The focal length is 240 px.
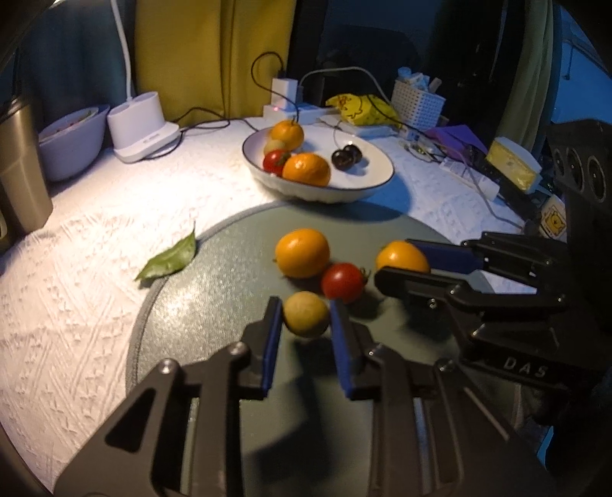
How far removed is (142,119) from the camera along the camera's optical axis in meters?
0.246

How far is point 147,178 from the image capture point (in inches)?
8.76

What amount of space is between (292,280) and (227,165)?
6.89 inches

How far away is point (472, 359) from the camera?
62 mm

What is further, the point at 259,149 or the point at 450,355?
the point at 259,149

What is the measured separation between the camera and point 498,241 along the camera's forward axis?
4.77 inches

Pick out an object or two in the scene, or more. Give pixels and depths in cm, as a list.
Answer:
- yellowish fruit (305,314): 10.9 cm

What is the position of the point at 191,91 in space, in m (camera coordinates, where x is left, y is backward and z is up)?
(0.188, -0.296, 0.261)

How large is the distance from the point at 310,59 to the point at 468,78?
2.457ft

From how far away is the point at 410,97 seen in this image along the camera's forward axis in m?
0.393

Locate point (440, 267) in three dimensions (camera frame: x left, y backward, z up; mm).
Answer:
(-90, -136, -14)

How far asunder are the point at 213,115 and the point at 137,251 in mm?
319

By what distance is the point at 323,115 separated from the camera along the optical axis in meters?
0.396

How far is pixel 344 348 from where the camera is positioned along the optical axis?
0.081m

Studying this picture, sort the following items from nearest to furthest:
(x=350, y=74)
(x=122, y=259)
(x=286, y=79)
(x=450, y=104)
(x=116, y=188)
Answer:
(x=122, y=259), (x=116, y=188), (x=286, y=79), (x=350, y=74), (x=450, y=104)

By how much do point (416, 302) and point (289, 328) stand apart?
0.066 meters

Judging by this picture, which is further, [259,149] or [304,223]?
[259,149]

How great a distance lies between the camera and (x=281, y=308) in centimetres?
11.3
